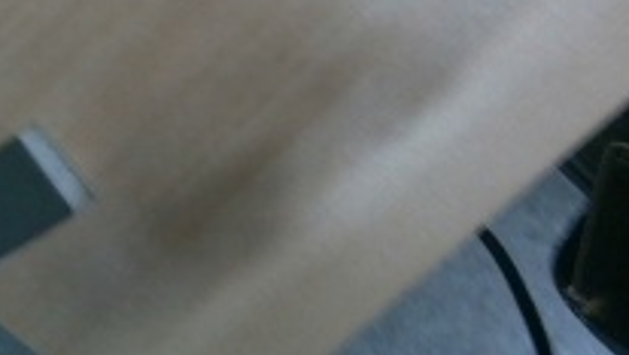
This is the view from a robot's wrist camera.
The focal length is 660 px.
How far does pixel (214,207) lie from the point of view of this shot?
Answer:
~14.0 cm
Roughly how far is pixel (244,147) from pixel (448,241) in the actual scene?
Answer:
~5.0 cm
depth of pixel (448,241)
Answer:
~15.2 cm
Between pixel (624,156) and pixel (454,22), how far is it?
Answer:
~5.4 cm
Assess if pixel (314,244) is at a larger distance from the camera than pixel (624,156).
Answer:
Yes
